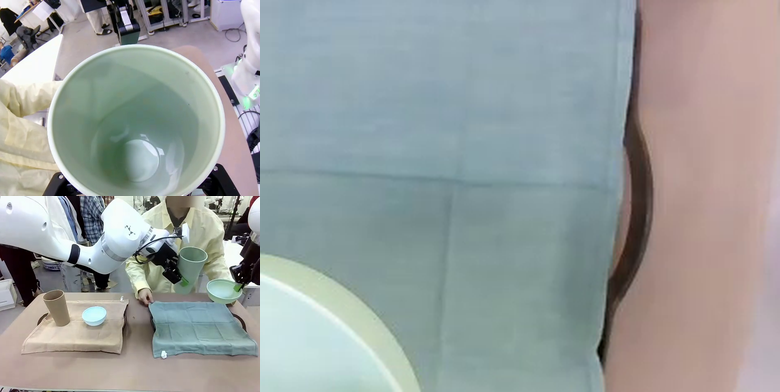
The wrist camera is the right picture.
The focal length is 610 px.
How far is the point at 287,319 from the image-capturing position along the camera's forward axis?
0.15 meters

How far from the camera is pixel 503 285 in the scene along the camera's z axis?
0.37 metres

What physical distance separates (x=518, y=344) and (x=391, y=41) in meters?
0.20

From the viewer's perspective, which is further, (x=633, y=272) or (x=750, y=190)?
(x=750, y=190)

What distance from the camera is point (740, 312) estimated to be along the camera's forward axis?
0.39 meters

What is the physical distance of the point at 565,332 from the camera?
37.5cm

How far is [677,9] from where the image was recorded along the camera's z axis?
0.38m

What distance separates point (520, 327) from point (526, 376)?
32 millimetres

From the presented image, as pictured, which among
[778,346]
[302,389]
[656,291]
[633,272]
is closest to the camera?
[302,389]

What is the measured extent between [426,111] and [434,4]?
0.07m

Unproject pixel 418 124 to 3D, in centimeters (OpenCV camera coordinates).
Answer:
(-6.0, -4.3, 36.0)

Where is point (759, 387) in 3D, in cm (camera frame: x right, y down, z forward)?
(59.3, 43.7, 135.3)

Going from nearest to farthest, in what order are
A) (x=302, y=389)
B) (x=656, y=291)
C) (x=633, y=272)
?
(x=302, y=389), (x=633, y=272), (x=656, y=291)

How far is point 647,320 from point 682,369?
45mm

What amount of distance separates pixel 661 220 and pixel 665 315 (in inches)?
2.46

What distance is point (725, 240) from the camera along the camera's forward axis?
15.30 inches

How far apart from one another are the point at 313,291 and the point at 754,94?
33.8 centimetres

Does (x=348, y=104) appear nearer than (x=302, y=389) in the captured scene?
No

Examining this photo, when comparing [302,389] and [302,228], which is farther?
[302,228]

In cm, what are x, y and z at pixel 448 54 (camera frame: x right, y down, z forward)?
(-4.1, -8.5, 35.8)

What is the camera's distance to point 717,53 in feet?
1.24

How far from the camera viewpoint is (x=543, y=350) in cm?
37.6

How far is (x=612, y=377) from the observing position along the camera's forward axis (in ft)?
1.28
